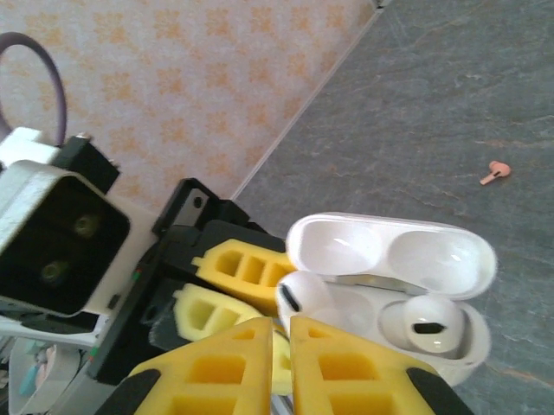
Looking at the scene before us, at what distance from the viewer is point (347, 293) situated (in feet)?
0.35

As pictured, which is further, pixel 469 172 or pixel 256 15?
pixel 256 15

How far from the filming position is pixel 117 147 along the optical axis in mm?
633

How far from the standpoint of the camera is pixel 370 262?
10.5cm

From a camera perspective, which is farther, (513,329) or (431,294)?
(513,329)

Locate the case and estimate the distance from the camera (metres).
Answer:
(460, 350), 0.094 metres

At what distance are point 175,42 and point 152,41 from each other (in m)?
0.04

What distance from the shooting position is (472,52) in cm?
50.5

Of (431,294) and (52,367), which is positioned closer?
(431,294)

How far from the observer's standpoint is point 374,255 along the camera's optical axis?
10.5 cm

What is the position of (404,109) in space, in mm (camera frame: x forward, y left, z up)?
(532, -196, 151)

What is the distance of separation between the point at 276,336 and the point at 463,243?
0.07 metres

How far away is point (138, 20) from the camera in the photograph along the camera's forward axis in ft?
1.88

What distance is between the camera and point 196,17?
0.61 meters

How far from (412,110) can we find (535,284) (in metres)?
0.30

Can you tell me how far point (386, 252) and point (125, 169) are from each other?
65.1 cm

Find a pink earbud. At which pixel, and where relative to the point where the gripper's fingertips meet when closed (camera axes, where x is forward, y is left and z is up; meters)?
[495, 172], offset (0.290, -0.245, 0.072)

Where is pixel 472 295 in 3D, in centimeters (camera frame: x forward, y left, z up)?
(9.8, -5.6, -2.7)

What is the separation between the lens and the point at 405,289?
0.343 feet
